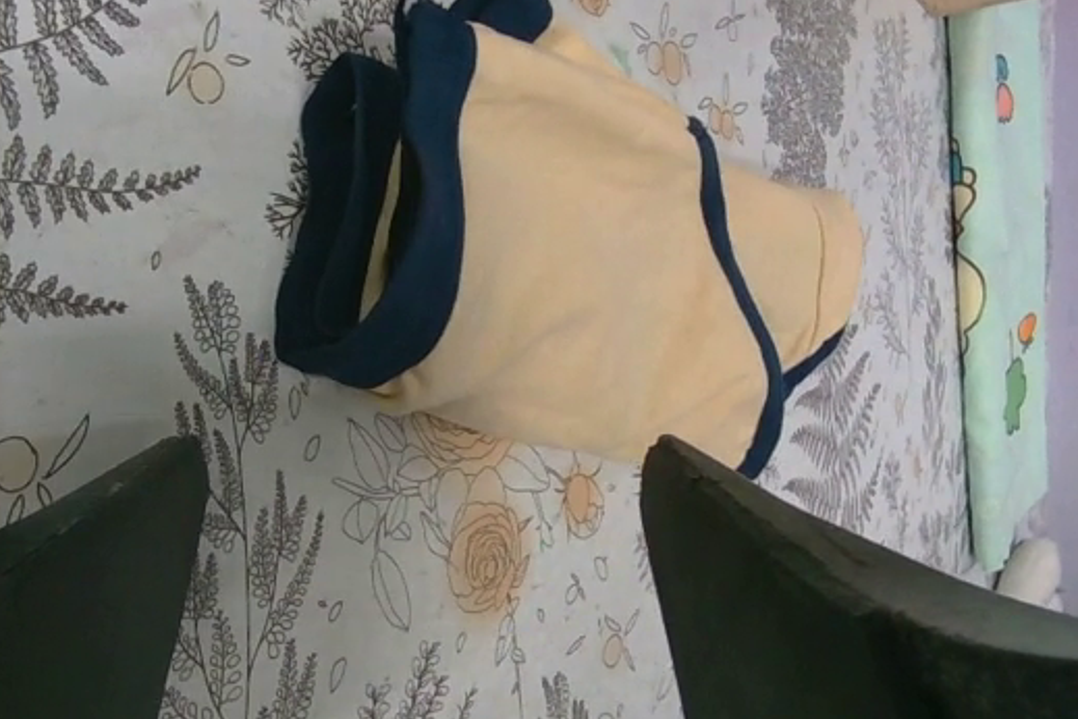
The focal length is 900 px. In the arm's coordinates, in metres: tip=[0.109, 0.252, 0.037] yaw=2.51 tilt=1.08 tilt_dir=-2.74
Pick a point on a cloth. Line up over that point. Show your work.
Cloth: pixel (617, 281)
Spot straight below the gripper: (291, 435)
Error right in the image ≈ 0.072 m
Error up in the image ≈ 0.030 m
Image right, in the arm's axes = (cos(yaw), sin(yaw)) = (cos(2.51), sin(2.51)) = (-0.807, 0.590)
Image up, in the arm's axes = (-sin(yaw), cos(yaw)) = (-0.590, -0.807)
Move = error right × image right + error up × image up = 0.072 × (-0.807, 0.590) + 0.030 × (-0.590, -0.807) = (-0.076, 0.018) m
New position = tip + move = (0.109, 0.252) + (-0.076, 0.018) = (0.033, 0.270) m
Length of the move = √((-0.076)² + 0.018²) = 0.078 m
Lined up to begin with (within 0.02 m)? 0.078 ≥ 0.02, so no
